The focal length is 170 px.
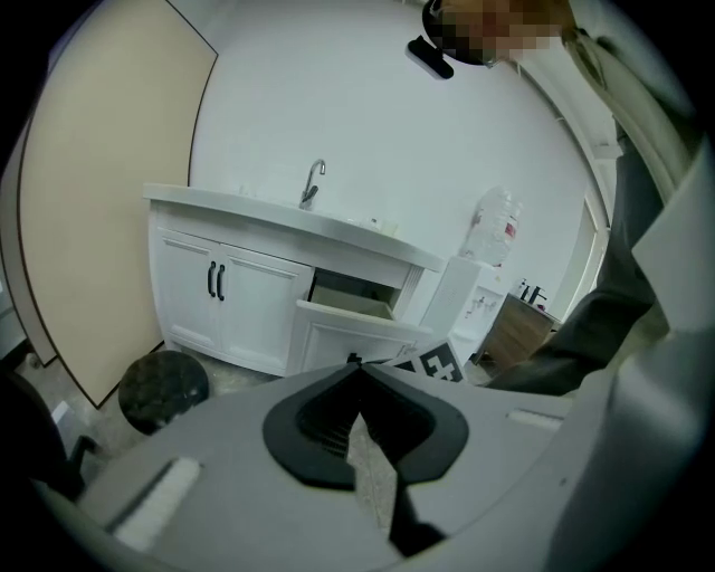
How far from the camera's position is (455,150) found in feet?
2.466

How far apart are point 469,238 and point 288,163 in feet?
3.668

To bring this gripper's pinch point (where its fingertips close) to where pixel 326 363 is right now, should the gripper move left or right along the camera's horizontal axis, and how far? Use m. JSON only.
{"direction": "left", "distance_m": 0.074}

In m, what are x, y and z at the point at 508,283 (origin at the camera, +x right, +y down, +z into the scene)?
(0.888, -0.007, 0.791)

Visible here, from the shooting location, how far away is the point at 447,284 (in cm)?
97.7

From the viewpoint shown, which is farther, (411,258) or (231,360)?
(231,360)

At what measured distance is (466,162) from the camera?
2.566ft

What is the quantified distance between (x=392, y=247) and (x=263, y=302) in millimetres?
426

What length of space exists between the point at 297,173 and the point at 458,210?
940 millimetres

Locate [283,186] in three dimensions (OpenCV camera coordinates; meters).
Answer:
(-0.380, -0.508, 0.757)

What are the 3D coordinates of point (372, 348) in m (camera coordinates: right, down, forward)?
(0.033, 0.133, 0.339)

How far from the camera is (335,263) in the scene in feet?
1.567

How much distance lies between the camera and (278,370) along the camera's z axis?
61.1cm

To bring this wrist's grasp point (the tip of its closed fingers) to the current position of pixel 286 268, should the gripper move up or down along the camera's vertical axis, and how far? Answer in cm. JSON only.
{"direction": "up", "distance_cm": 9.9}

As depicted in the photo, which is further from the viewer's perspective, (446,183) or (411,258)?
(446,183)

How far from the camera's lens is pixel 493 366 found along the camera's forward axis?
4.386ft

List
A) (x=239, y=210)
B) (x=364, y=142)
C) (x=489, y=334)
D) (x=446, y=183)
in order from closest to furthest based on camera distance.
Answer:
(x=239, y=210), (x=364, y=142), (x=446, y=183), (x=489, y=334)

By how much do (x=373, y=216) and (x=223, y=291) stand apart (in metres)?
0.763

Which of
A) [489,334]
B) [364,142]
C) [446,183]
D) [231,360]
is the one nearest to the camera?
[231,360]

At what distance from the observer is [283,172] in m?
0.731

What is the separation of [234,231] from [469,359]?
207.3 cm

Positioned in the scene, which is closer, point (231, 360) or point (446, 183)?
point (231, 360)

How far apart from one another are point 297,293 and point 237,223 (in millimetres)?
268

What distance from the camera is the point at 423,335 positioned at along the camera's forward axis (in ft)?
1.108

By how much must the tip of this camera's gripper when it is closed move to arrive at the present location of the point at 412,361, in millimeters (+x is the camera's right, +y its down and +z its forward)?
(68, 51, 101)

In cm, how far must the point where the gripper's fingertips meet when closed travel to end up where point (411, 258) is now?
38.8

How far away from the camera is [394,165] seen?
0.773 meters
